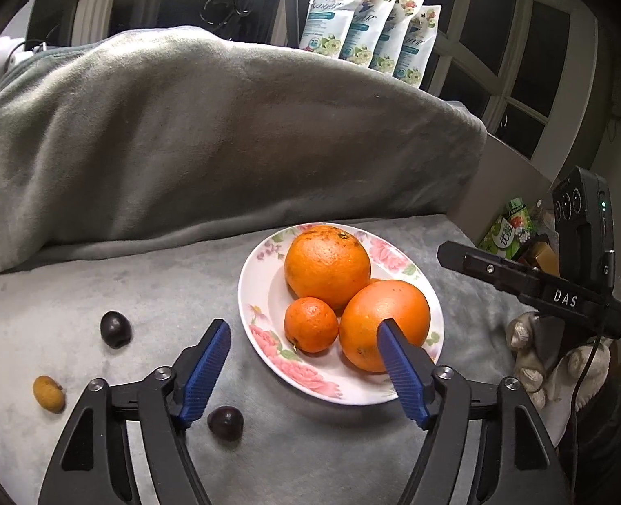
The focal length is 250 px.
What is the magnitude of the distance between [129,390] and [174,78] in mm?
205

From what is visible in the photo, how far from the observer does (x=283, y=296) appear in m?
0.209

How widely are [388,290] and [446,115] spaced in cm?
27.3

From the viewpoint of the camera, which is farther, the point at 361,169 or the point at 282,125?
the point at 361,169

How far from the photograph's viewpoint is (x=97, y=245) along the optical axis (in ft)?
0.644

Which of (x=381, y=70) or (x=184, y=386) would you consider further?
(x=381, y=70)

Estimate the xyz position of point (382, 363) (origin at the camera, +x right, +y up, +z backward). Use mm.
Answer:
(48, -74, -151)

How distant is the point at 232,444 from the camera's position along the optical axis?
0.122 metres

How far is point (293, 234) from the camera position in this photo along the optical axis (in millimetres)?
241

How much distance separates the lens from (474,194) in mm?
459

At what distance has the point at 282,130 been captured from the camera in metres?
0.209

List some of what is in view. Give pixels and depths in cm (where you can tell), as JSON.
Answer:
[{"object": "small yellow-brown fruit", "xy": [48, 393]}, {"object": "small tangerine", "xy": [311, 324], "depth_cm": 16.3}, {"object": "floral white plate", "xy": [253, 287], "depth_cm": 19.0}]

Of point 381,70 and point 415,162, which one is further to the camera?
point 381,70

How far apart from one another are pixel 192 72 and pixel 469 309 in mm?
371

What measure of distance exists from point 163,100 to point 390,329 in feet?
0.735

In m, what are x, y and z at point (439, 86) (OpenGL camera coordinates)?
(0.716, 0.915, -1.023)

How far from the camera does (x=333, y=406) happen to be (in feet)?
0.509

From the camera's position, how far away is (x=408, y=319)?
15.2 centimetres
